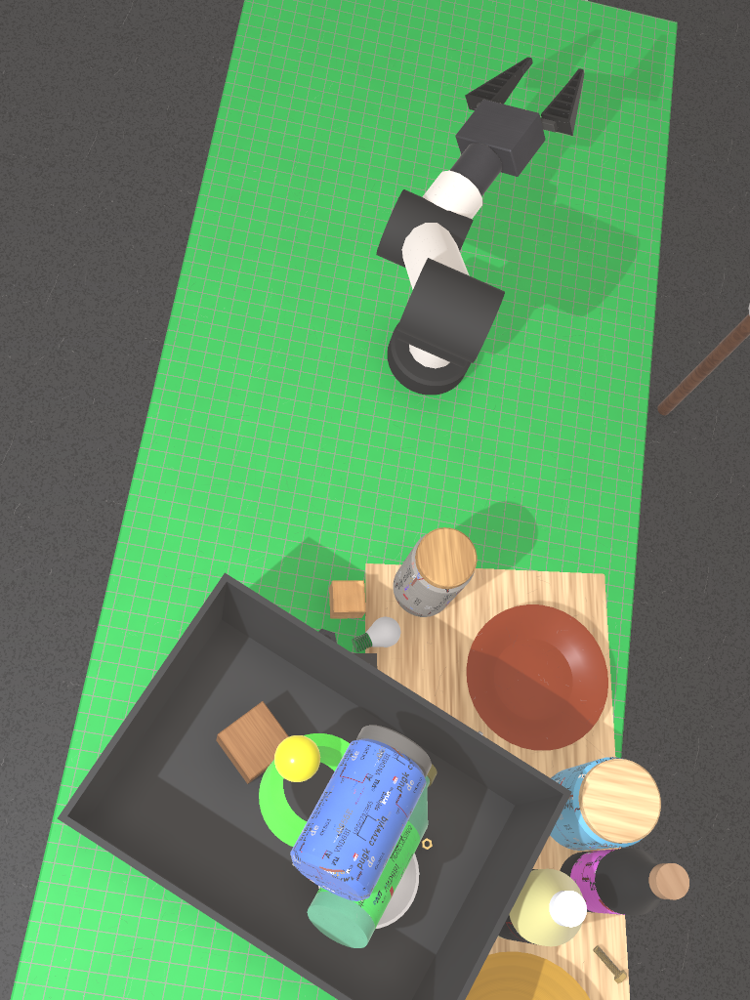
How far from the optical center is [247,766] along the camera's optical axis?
114.0 centimetres

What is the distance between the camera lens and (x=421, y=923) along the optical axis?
3.846 feet

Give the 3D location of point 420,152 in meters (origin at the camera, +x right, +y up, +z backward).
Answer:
(0.057, 0.438, -1.464)

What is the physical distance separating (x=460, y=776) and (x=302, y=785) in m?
0.17

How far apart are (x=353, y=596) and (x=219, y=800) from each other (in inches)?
9.85

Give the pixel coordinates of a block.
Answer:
[252, 741]

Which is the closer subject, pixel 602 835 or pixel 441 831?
pixel 602 835

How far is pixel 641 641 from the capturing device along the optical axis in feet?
7.55

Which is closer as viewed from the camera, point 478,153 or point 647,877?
point 647,877

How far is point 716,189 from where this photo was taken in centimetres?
267.2

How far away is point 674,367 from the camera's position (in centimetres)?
250.8

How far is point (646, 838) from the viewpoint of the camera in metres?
2.18

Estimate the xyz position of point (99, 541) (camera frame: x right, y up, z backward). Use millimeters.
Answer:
(-523, -79, -2198)

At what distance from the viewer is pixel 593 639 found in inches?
50.20

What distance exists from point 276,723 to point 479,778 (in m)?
0.22

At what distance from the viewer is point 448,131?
1480mm

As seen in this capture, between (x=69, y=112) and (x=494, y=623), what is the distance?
1733 mm

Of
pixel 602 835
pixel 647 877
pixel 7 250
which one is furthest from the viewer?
pixel 7 250
